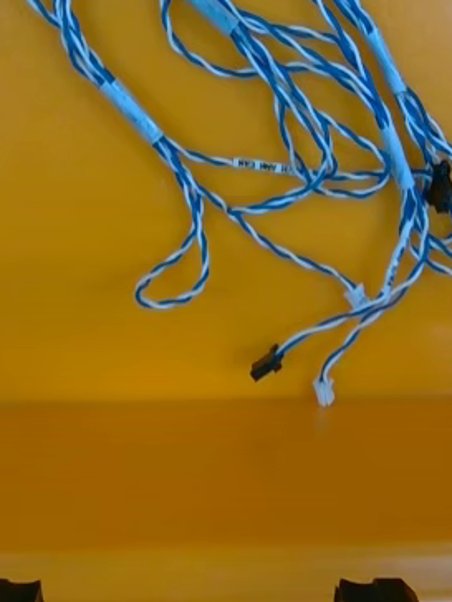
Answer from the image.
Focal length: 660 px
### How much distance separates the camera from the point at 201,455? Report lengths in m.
0.189 meters

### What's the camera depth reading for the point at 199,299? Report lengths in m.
0.202 meters

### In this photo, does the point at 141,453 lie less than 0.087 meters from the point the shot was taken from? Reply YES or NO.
NO

